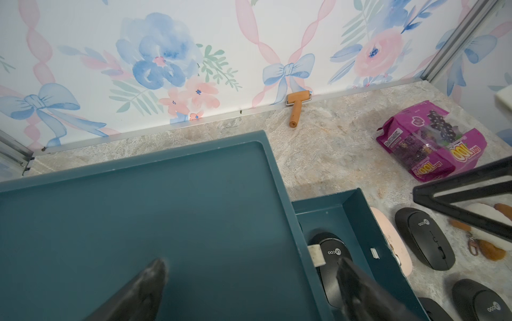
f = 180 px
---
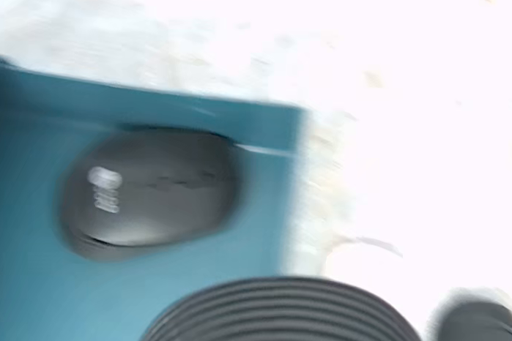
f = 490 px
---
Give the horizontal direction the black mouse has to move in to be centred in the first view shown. left
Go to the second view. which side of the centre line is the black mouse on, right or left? left
